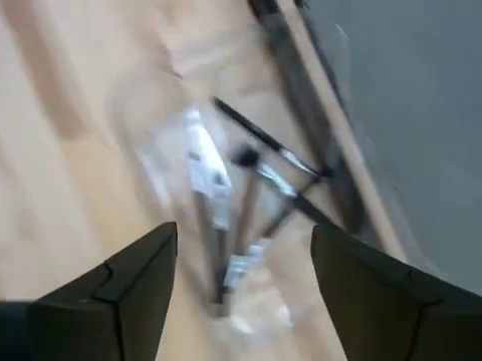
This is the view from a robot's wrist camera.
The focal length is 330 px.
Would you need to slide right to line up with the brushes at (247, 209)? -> yep
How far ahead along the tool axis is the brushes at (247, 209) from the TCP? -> 191 mm
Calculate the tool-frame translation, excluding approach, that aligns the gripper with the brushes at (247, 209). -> 21 mm to the right and 80 mm down
